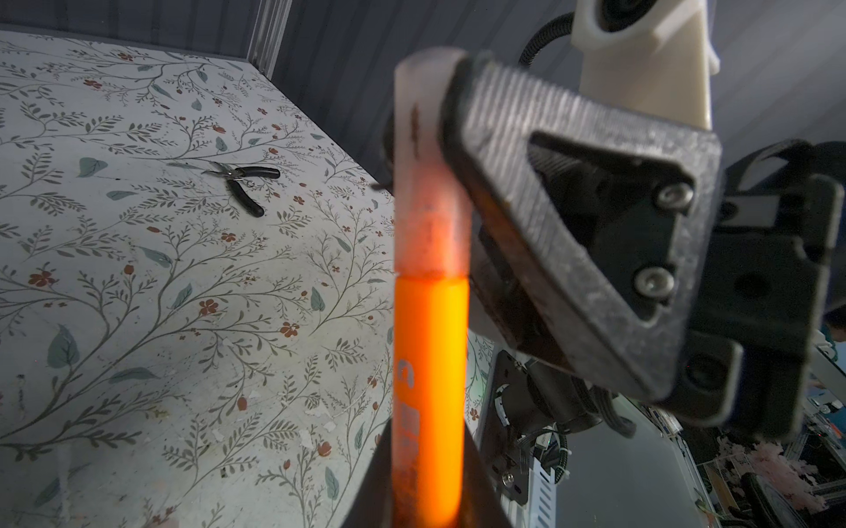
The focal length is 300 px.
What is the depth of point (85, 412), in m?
0.197
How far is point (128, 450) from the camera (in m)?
0.198
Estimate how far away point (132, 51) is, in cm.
43.0
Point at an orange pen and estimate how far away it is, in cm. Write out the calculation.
Position in the image: (433, 206)
Endpoints: (395, 287), (468, 288)
Span in the image = sqrt((468 - 395)^2 + (288 - 287)^2) = 73 px
True span: about 1.4 cm
Depth = focal length * true span / span in the image = 300 * 1.4 / 73 = 5.8 cm
